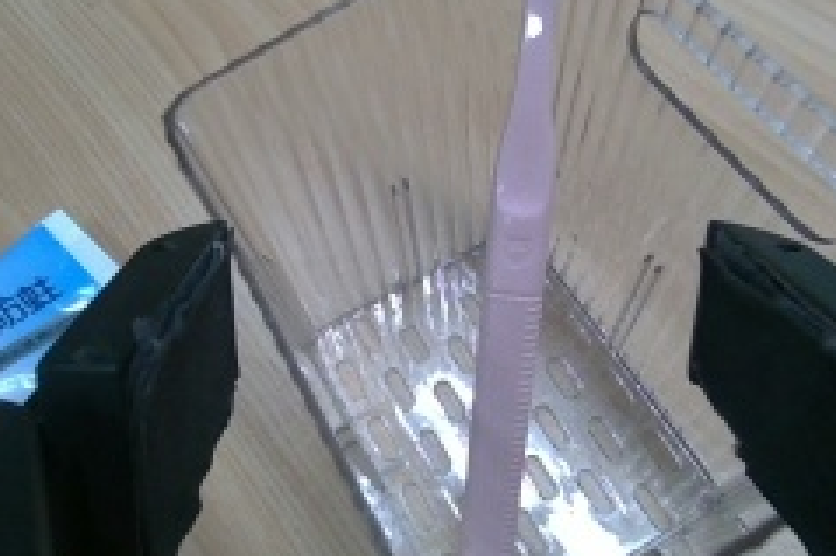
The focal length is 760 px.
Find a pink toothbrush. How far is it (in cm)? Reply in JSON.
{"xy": [512, 284], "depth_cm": 15.2}
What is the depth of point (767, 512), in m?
0.078
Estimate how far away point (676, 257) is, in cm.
16.7
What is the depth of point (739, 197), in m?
0.138
